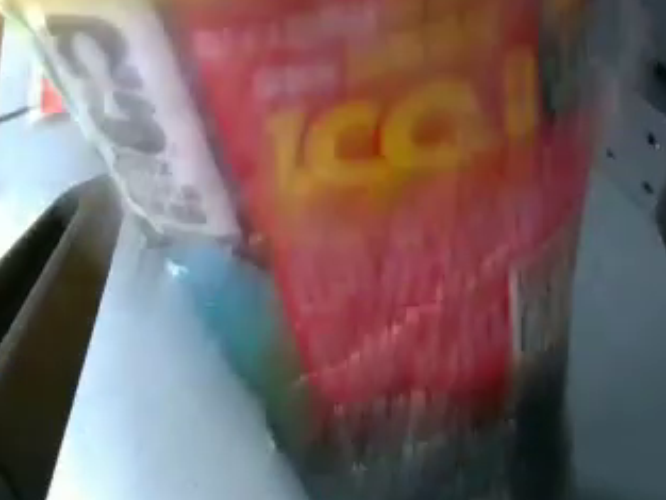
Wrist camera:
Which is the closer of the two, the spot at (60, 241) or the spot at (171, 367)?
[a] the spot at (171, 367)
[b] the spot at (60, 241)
[b]
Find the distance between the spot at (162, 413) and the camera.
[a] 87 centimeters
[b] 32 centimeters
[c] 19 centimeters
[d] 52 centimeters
[b]
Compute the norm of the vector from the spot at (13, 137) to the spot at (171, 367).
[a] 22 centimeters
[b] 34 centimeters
[a]
